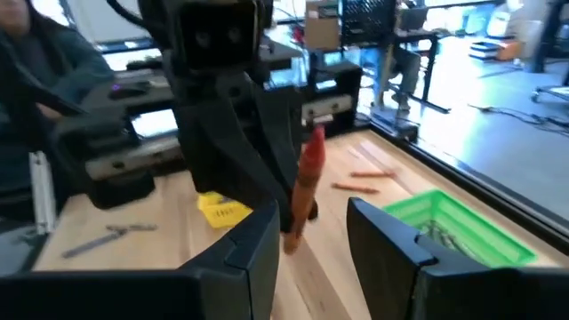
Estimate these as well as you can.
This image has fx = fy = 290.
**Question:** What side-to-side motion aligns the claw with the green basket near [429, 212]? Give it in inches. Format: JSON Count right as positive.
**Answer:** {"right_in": 8.3}

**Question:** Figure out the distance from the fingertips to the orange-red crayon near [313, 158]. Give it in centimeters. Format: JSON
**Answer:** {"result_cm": 2.0}

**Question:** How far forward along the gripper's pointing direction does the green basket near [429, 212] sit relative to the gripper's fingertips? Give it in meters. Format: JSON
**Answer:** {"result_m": 0.302}

